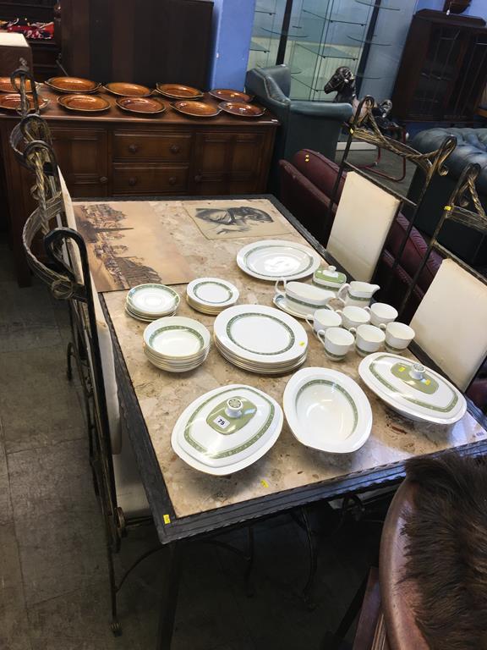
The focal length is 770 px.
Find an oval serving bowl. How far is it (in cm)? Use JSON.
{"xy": [327, 410], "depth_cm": 186.7}
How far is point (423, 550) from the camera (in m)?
1.207
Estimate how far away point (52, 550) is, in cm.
218.0
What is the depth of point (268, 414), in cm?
179.0
